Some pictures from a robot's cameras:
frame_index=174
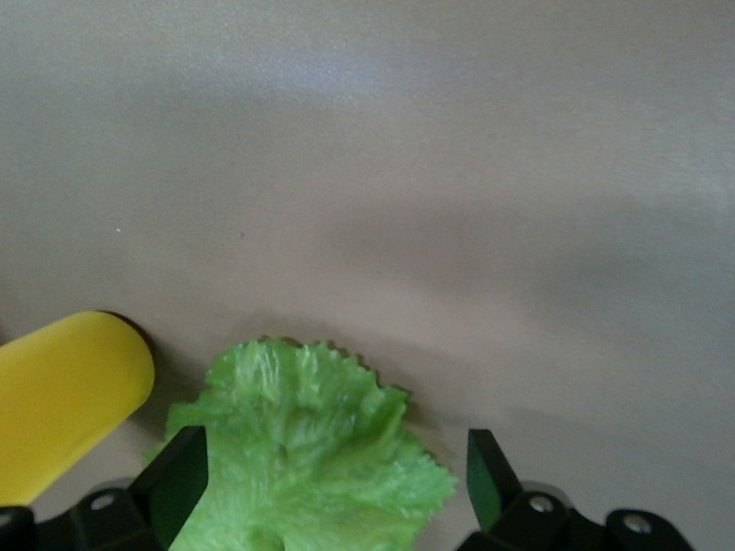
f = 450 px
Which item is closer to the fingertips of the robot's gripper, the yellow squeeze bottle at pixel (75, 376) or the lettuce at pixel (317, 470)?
The lettuce.
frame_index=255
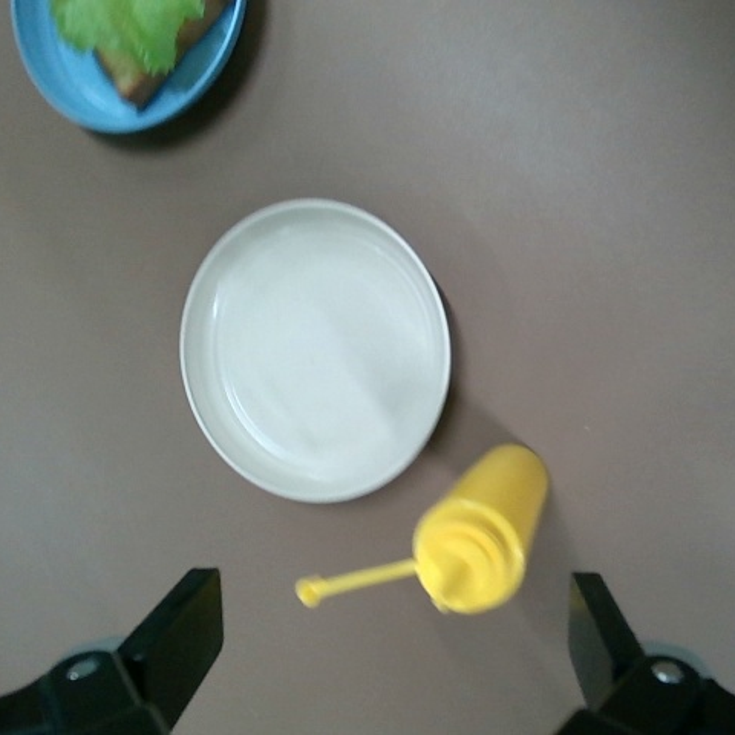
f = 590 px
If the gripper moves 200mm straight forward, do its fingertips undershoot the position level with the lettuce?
Yes.
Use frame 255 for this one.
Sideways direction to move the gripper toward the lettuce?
Left.
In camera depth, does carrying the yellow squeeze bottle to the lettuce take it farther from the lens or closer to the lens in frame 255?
Farther.
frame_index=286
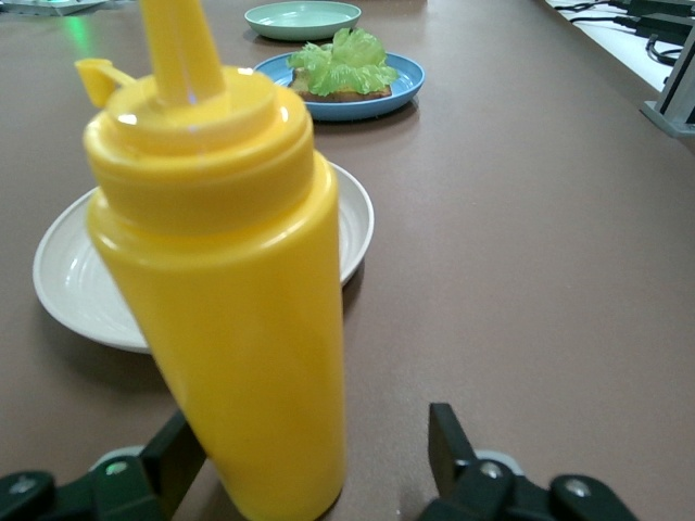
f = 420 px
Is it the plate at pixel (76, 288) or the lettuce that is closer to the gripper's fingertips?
The plate.
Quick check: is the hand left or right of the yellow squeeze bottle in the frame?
Right.
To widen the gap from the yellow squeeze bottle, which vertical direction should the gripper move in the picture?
Down.
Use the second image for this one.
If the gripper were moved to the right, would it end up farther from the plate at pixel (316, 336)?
Yes.
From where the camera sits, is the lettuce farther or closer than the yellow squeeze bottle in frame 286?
Farther.
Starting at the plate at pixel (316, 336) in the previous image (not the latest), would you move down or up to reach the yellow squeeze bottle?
Down.
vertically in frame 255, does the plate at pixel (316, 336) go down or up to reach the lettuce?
Up.
